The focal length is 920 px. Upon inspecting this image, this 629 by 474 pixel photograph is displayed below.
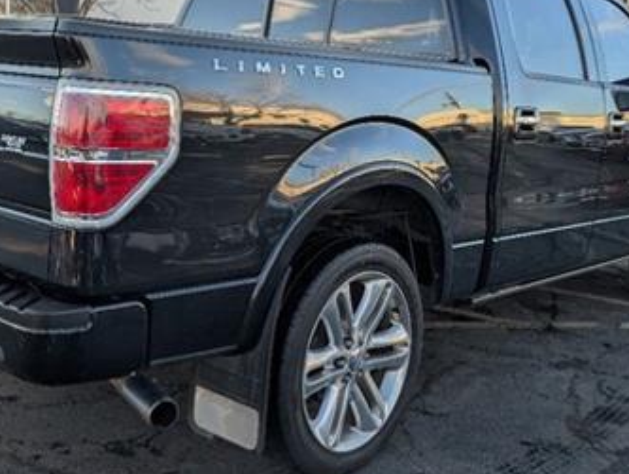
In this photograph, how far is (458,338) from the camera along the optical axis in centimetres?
546

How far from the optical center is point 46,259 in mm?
2625

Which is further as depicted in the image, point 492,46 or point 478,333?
point 478,333

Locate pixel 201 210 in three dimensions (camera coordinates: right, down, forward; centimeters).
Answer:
(-35, -8, 279)

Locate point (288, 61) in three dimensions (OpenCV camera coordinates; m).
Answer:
(-0.09, -0.58, 3.04)

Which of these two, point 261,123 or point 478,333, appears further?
point 478,333

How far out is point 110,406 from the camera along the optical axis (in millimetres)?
4086

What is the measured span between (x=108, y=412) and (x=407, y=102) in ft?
6.10

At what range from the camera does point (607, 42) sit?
5.17 m

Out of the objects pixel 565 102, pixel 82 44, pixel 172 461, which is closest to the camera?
pixel 82 44

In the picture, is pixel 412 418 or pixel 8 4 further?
pixel 8 4

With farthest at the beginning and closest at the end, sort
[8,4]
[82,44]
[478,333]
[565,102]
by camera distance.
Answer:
1. [8,4]
2. [478,333]
3. [565,102]
4. [82,44]

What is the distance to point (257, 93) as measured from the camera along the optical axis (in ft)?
9.56

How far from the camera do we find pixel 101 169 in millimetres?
2507

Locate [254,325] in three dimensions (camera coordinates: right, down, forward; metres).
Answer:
(-0.20, 0.30, 3.10)

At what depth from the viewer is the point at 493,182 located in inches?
164

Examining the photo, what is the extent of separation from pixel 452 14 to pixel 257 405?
1951mm

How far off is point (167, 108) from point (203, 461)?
164cm

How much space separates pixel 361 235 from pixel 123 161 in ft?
4.46

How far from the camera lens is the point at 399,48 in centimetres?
417

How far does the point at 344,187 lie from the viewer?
3298mm

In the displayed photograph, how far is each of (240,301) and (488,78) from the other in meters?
1.68

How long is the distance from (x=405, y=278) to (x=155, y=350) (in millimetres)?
1277
